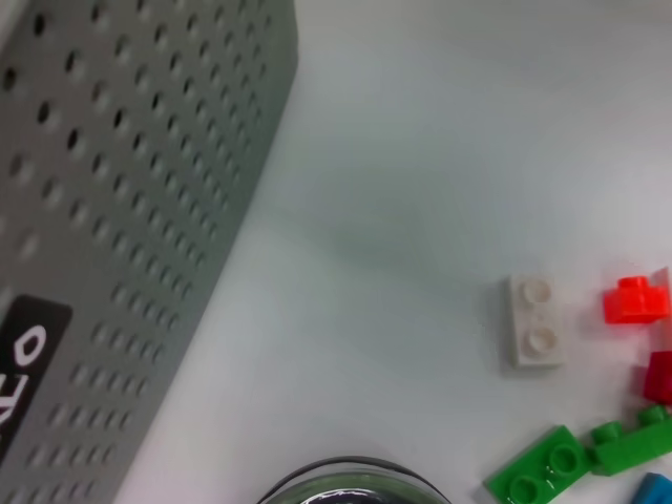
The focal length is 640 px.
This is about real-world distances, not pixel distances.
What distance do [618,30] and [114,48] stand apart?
0.200 m

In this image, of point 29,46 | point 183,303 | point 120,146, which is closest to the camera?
point 29,46

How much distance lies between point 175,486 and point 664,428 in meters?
0.156

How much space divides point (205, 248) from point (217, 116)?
4.2cm

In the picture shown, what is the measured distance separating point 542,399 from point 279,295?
96 mm

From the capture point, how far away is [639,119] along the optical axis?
0.236 meters

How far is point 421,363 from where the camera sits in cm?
21.9

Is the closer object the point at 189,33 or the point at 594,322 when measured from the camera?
the point at 189,33

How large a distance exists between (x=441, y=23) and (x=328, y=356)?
13.7 centimetres

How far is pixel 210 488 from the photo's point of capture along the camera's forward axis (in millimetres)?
214

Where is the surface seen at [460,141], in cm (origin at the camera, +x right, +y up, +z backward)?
(4.9, 4.3, -23.9)

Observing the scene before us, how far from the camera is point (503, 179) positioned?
234mm

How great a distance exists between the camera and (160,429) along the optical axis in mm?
220

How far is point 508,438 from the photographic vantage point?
21.1 cm

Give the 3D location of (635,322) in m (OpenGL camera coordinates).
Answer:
(0.102, -0.022, -0.216)

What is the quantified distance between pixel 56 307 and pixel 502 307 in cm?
14.7

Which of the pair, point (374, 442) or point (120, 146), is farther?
point (374, 442)

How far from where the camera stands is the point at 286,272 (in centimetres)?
23.1

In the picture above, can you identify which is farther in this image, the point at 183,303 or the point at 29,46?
the point at 183,303

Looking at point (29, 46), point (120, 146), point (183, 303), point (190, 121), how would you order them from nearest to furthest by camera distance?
point (29, 46) < point (120, 146) < point (190, 121) < point (183, 303)

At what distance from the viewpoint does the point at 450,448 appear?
0.694ft

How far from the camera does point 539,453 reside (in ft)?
0.661

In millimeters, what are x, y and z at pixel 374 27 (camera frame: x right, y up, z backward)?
(18, 90, -253)
